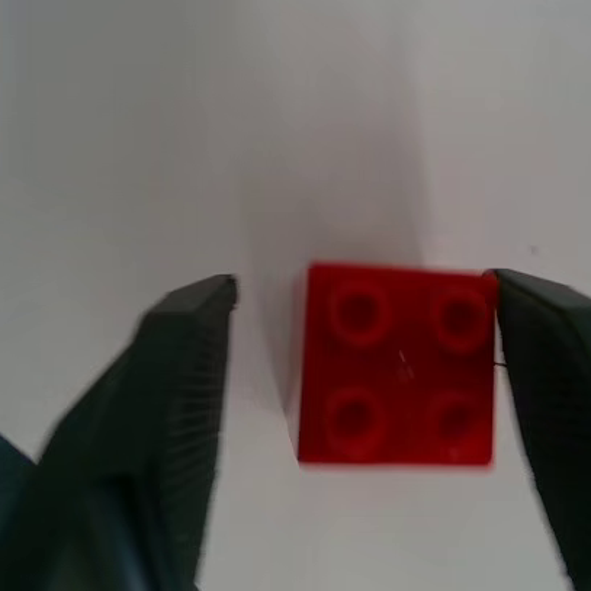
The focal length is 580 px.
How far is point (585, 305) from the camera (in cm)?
7.7
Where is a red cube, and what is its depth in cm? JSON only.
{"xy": [397, 362], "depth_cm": 9.2}
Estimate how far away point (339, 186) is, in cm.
12.5
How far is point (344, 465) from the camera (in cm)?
8.9
